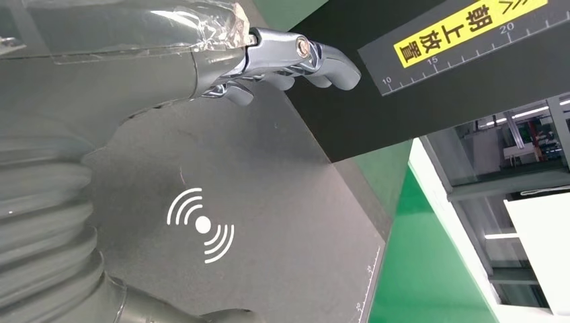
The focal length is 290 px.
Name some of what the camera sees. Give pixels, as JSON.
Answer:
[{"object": "plate", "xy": [269, 229]}]

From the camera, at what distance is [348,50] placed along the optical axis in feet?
0.811

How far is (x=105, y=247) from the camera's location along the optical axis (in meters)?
0.154
